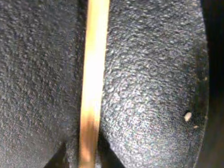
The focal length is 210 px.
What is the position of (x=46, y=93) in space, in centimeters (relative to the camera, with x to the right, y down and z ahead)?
(-2.6, 0.4, 7.7)

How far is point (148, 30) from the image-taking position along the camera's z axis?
2.86 inches

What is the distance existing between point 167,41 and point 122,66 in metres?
0.018

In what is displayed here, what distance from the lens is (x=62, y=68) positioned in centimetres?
7.4

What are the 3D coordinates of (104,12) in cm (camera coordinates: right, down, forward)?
(-0.3, -2.2, 6.4)

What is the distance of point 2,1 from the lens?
0.060 metres

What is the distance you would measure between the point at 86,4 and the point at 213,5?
40 millimetres

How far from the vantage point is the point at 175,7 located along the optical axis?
7.1 cm

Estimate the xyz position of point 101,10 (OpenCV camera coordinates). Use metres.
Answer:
(-0.003, -0.023, 0.064)

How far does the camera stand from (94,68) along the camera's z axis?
72 mm

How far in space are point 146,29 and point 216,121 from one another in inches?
1.99

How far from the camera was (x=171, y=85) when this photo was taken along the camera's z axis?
3.34 inches

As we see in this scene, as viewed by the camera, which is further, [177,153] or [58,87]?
[177,153]

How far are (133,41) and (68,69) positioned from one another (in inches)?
1.00

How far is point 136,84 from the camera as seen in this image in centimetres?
8.2

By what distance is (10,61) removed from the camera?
69 mm

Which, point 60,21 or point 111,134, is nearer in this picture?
point 60,21

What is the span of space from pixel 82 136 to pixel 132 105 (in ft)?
0.079

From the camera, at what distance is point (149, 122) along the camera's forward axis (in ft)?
0.303

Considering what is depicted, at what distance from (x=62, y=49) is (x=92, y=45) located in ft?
0.036
